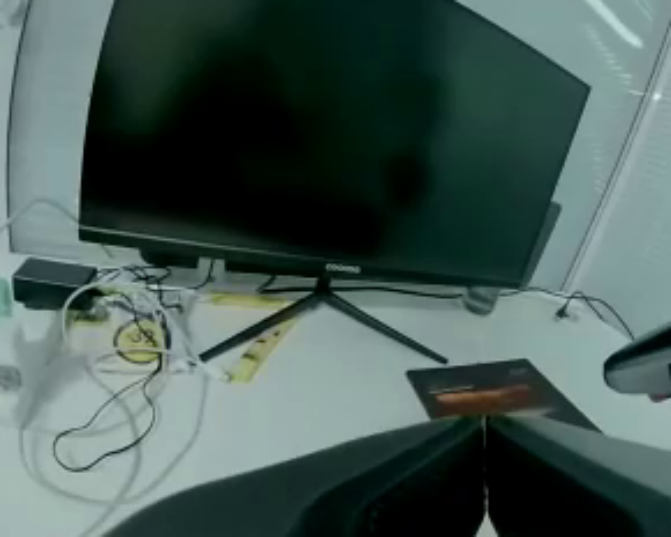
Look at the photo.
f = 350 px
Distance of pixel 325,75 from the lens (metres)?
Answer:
0.356 m.
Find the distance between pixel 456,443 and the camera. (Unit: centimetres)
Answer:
8.6 cm.
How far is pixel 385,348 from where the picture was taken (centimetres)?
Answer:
50.4 cm.
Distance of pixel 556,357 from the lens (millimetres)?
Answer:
541 mm.
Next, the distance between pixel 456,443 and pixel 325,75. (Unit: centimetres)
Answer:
37.2 cm.
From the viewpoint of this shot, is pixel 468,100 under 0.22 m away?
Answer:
No.
